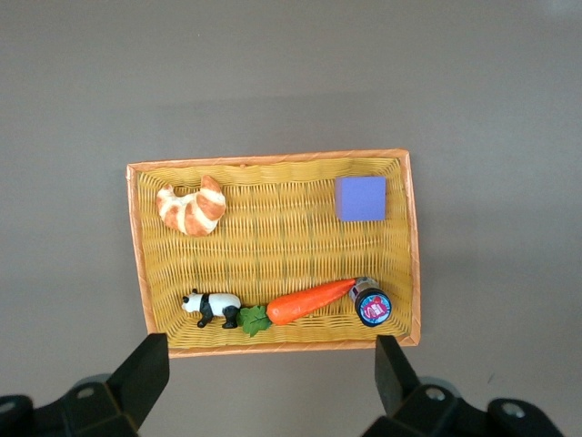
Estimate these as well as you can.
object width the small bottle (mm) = 44
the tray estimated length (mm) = 396
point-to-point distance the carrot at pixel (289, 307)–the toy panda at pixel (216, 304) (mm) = 110
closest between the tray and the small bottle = small bottle
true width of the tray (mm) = 278
